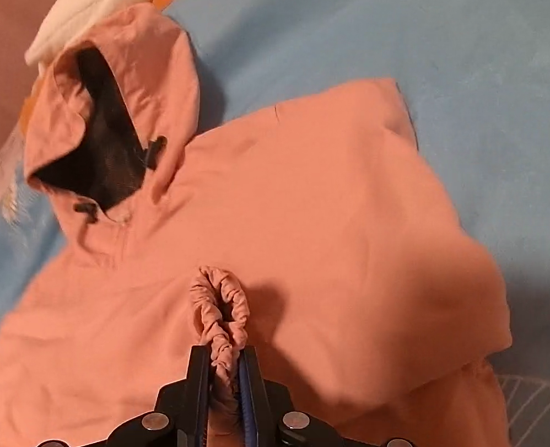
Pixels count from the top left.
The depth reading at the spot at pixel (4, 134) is 103.9 centimeters.
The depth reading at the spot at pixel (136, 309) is 19.5 centimeters.
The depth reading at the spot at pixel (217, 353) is 11.1 centimeters.
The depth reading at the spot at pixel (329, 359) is 11.8 centimeters.
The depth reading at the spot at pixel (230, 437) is 10.4 centimeters.
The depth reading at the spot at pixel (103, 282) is 23.5 centimeters.
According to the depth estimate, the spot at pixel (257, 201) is 18.5 centimeters from the camera.
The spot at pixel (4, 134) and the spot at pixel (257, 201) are 141.8 centimeters apart.
